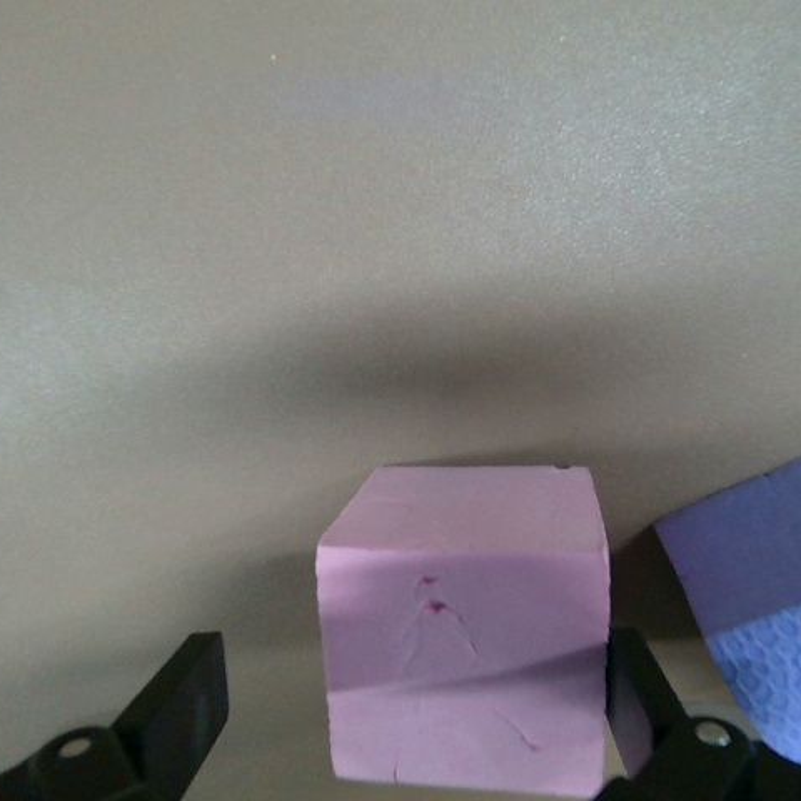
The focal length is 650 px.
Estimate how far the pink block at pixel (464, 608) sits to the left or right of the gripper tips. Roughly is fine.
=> 1 centimeter right
